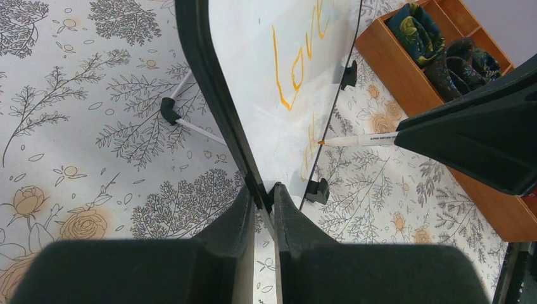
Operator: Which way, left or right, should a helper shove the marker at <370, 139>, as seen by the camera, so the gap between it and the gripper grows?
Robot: Right.
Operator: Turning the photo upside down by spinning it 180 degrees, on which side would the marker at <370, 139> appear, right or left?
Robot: Left.
